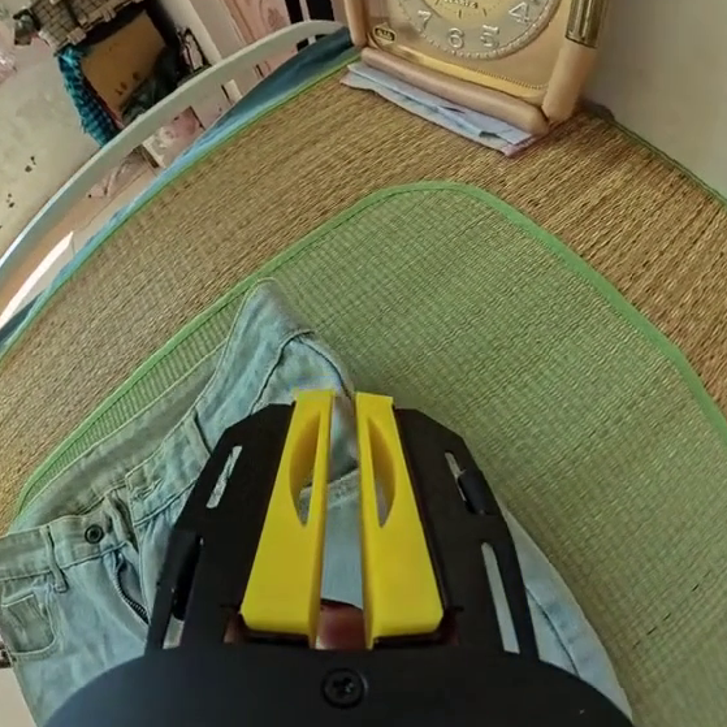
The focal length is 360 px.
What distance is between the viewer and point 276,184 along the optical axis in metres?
0.36

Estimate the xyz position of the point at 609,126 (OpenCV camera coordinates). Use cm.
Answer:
(26.8, -26.5, 30.2)

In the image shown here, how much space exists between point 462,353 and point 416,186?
169 mm

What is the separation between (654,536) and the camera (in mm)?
167

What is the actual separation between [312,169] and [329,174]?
24 millimetres

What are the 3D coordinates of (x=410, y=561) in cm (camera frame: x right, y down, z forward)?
(1.0, 3.9, 6.6)

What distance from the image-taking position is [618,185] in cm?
27.0

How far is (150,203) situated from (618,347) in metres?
0.53

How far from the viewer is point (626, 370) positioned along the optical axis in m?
0.21

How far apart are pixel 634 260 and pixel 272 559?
31.8 cm

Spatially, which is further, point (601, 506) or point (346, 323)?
point (346, 323)

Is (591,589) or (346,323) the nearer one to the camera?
(591,589)

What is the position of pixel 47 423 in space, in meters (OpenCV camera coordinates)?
(-0.354, 0.057, 0.309)

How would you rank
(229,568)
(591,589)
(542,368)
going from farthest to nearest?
1. (542,368)
2. (591,589)
3. (229,568)

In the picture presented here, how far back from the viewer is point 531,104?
0.28m

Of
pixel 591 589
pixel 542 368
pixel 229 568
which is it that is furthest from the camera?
pixel 542 368

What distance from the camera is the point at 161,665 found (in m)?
0.04

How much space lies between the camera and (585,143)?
297 millimetres

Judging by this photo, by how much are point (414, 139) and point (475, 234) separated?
14.8 cm

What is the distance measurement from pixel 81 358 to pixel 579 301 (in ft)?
1.57

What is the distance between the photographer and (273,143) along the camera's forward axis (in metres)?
0.39

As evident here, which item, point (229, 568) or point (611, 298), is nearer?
point (229, 568)

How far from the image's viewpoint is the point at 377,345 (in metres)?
0.26
